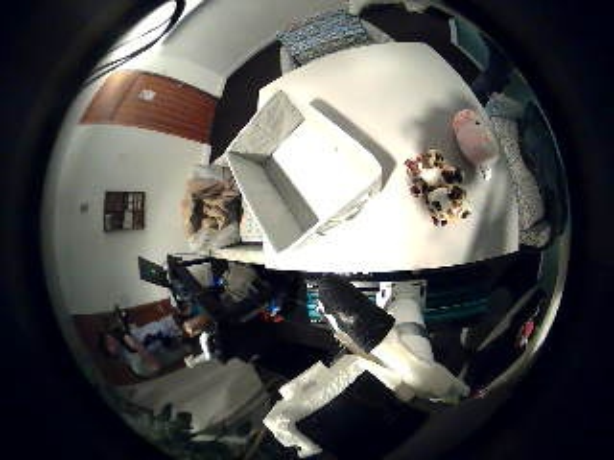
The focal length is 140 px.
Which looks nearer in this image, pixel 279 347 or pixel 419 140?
pixel 419 140

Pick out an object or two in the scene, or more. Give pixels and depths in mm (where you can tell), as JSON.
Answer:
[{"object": "patterned seat", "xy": [323, 33]}, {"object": "white table", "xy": [401, 87]}, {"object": "pink plush toy", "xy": [472, 135]}, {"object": "container", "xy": [296, 173], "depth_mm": 413}, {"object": "brown-and-white spotted plush toy", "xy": [438, 188]}]

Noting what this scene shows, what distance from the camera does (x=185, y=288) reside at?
701 mm

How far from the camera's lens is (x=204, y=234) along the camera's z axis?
857 mm

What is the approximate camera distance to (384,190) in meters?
0.310

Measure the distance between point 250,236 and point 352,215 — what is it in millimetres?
841

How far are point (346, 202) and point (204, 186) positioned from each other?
100.4cm

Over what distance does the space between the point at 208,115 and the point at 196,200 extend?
8.714 feet

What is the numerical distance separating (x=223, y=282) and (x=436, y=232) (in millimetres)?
1736

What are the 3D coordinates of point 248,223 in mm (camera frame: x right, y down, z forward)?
(-404, -22, 1013)

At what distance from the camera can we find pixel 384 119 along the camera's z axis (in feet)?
0.961

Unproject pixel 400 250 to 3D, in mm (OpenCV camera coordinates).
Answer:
(225, 56, 296)

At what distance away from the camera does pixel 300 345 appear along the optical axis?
1.188m

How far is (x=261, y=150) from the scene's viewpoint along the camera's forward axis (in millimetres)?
406

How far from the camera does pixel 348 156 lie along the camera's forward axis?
1.075 ft

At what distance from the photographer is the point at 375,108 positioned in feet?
0.985

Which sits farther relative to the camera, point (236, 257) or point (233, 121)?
point (233, 121)

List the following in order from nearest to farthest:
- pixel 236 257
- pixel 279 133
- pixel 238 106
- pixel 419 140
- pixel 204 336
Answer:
pixel 419 140 < pixel 279 133 < pixel 204 336 < pixel 236 257 < pixel 238 106
